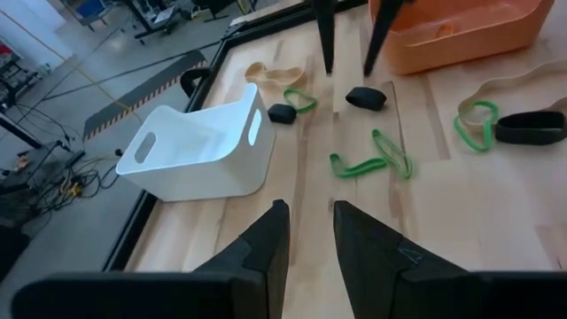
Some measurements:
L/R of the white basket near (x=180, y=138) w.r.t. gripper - Left
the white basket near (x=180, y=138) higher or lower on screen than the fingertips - Higher
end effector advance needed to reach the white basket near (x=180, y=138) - 0.37 metres
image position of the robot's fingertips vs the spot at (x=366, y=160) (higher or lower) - Lower
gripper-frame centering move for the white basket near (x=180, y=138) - Left by 0.19 metres and down by 0.07 metres
